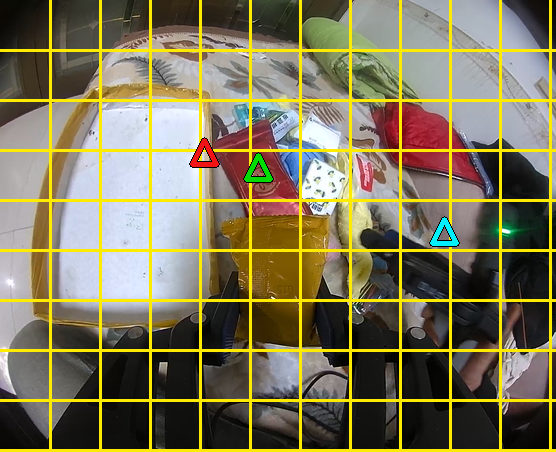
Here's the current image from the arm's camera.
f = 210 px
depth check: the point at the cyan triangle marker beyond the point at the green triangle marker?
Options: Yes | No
Yes
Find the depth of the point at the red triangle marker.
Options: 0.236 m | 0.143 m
0.236 m
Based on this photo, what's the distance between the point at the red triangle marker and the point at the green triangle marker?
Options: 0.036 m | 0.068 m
0.068 m
